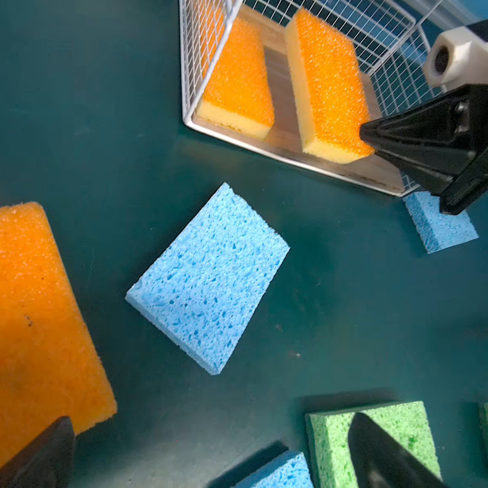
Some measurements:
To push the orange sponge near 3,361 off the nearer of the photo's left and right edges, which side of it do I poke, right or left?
right
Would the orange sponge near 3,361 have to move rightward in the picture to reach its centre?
yes
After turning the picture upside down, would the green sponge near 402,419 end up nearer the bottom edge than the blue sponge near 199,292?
no
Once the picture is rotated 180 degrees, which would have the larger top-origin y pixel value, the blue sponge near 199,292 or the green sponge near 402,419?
the blue sponge
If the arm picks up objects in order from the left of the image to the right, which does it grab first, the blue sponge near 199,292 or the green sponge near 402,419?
the blue sponge
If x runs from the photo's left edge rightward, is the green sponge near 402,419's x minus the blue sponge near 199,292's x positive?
yes
